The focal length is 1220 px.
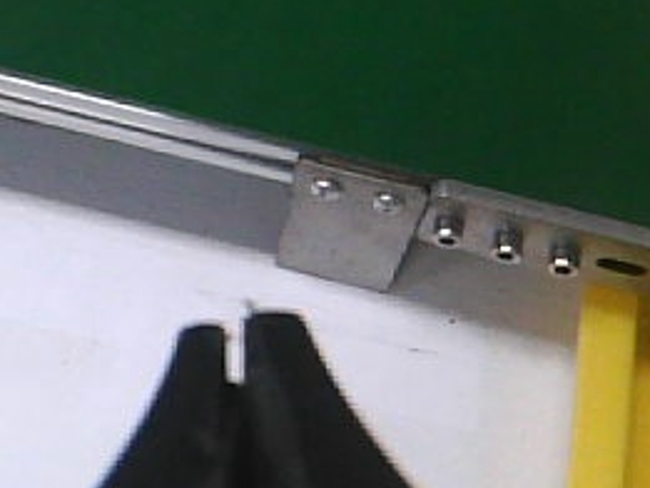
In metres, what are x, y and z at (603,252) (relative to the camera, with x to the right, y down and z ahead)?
(0.066, 0.001, 0.302)

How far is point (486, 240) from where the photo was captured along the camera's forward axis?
0.304 meters

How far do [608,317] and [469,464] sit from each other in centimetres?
5.4

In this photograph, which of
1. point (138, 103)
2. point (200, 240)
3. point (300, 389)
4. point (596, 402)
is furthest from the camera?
point (200, 240)

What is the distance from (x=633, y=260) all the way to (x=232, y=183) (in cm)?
12.1

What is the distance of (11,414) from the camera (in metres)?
0.333

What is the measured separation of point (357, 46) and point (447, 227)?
5.0cm

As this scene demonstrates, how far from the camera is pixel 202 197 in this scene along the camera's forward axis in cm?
36.3

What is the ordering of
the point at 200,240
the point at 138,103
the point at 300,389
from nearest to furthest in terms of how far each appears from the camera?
the point at 300,389, the point at 138,103, the point at 200,240

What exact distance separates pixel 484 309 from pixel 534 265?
56 mm

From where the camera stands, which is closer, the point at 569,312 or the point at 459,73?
the point at 459,73

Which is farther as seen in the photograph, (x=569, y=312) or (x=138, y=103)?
(x=569, y=312)

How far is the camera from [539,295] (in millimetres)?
365

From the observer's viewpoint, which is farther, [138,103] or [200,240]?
[200,240]

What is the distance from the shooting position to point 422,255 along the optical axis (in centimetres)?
36.5

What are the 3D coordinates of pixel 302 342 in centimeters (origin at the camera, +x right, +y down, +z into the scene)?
(-0.2, 0.9, 11.1)

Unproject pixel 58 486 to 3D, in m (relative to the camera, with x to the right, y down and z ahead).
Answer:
(-0.070, 0.063, 0.328)

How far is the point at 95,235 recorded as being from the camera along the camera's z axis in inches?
13.97

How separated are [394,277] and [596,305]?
2.10 inches

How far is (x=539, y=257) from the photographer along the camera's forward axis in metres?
0.305

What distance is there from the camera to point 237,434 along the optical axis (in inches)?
3.68

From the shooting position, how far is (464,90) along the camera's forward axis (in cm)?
30.6

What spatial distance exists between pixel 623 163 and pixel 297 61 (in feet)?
0.271
